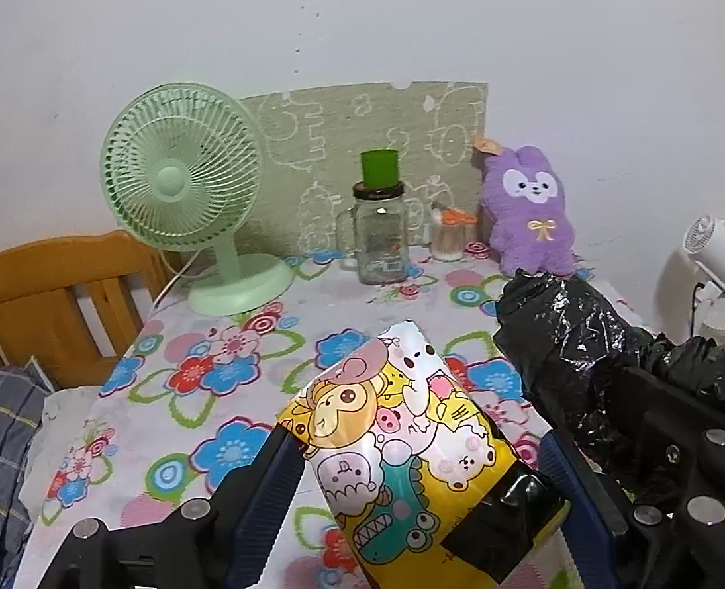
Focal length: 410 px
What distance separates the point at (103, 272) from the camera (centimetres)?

It's 68.7 centimetres away.

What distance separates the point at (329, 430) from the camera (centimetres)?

It's 9.8 centimetres away.

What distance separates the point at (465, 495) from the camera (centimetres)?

It's 8.5 centimetres away.

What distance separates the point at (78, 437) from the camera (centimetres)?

It's 36.4 centimetres away.

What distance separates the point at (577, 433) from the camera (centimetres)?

It's 10.2 centimetres away.

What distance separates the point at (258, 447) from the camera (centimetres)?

It's 34.7 centimetres away.

